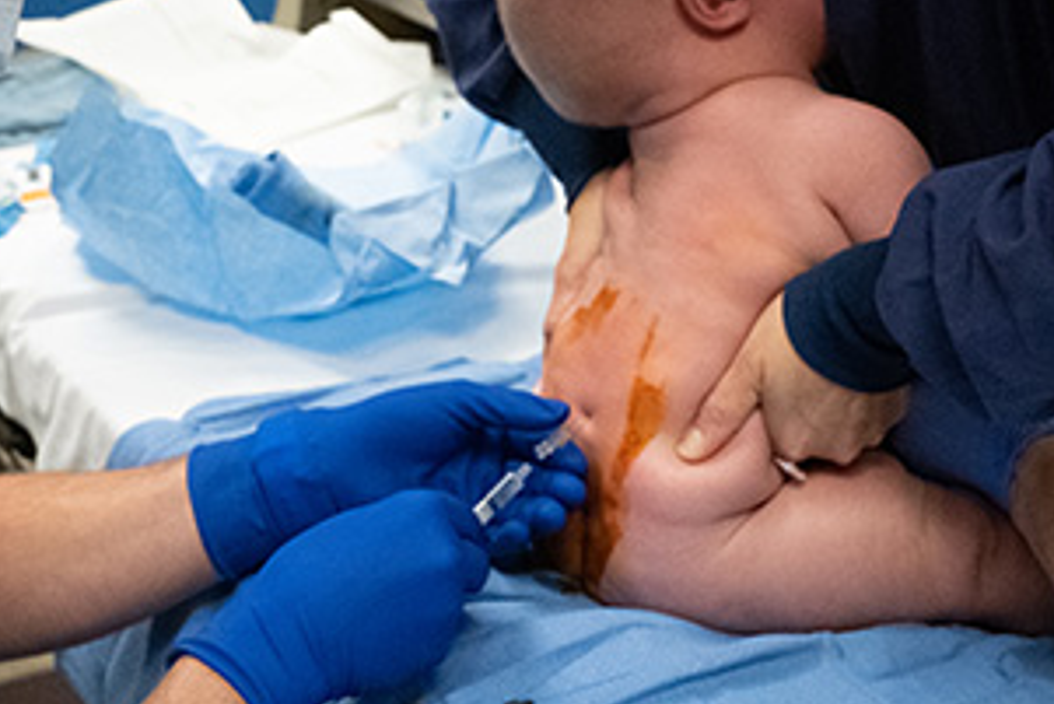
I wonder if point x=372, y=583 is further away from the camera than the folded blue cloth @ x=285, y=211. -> no
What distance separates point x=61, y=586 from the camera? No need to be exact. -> Estimated at 137 centimeters.
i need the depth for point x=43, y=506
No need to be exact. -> 139 centimeters from the camera.
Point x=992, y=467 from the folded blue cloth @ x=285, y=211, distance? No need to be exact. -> About 66 centimeters.
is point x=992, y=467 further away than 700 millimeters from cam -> yes
